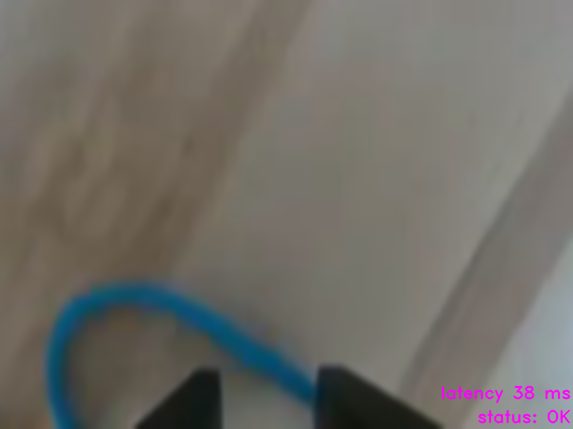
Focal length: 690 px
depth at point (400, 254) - 4.5 inches
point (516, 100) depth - 4.5 inches
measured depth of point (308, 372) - 4.6 inches
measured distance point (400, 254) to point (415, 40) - 1.3 inches
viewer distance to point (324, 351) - 4.6 inches
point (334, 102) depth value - 4.3 inches
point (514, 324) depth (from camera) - 4.8 inches
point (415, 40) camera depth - 4.3 inches
